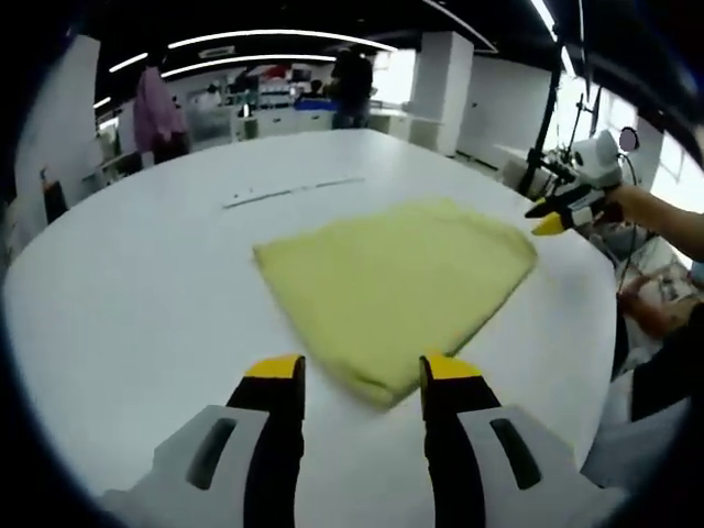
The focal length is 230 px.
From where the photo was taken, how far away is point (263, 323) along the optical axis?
0.188m

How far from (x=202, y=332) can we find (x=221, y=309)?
0.103 feet

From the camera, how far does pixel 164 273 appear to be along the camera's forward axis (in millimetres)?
215

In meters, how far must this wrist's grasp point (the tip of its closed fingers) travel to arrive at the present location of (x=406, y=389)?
0.061

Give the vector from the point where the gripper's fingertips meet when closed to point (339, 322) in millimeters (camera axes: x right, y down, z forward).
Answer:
(-16, 4, 66)

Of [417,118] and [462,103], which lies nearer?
[417,118]

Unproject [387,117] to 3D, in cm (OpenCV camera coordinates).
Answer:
(32.0, -174.3, 249.1)

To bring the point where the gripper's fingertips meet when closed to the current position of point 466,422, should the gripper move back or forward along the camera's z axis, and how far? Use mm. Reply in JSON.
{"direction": "back", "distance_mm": 71}

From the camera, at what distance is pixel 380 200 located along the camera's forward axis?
395mm

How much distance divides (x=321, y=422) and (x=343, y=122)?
96.54 inches

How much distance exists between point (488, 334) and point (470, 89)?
5.283 m

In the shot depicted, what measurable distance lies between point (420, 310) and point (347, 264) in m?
0.093

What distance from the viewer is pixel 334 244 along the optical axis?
11.02 inches

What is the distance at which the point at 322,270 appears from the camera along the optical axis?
243 mm

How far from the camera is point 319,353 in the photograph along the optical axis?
171 mm

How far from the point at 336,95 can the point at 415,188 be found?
2.130 metres

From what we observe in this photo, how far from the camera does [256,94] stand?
4.043 meters

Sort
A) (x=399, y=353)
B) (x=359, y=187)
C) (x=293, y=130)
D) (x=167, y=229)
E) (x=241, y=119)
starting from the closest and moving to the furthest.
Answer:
(x=399, y=353)
(x=167, y=229)
(x=359, y=187)
(x=241, y=119)
(x=293, y=130)

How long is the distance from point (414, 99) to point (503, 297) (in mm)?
4665

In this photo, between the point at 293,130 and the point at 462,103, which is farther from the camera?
the point at 462,103

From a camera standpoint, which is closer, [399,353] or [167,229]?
[399,353]

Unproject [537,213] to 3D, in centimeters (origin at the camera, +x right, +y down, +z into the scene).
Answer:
(28.4, -7.2, 29.4)

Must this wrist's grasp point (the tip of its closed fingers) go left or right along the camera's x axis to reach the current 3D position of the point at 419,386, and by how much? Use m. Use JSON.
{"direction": "right", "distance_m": 0.045}

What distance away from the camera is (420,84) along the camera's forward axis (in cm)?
335.5

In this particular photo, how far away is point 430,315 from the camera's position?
0.208 metres

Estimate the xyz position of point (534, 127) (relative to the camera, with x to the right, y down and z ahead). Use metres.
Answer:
(3.159, -2.408, 2.880)

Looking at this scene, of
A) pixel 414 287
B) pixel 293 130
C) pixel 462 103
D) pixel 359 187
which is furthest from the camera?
pixel 462 103
